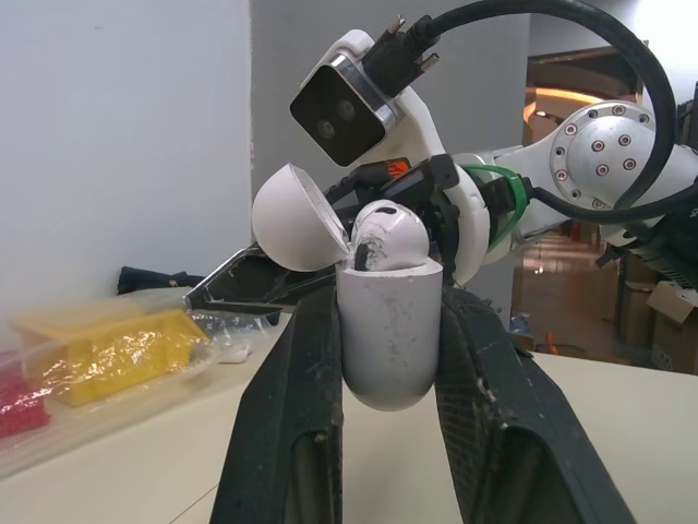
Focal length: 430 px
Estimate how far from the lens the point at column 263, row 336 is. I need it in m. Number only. 0.506
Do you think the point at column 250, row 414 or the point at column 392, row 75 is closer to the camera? point at column 250, row 414
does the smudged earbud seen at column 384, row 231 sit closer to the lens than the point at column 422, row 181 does yep
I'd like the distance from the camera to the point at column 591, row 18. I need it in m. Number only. 0.121
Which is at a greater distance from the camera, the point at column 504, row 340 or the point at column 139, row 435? point at column 139, row 435
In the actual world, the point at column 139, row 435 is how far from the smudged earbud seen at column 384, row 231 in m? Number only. 0.397
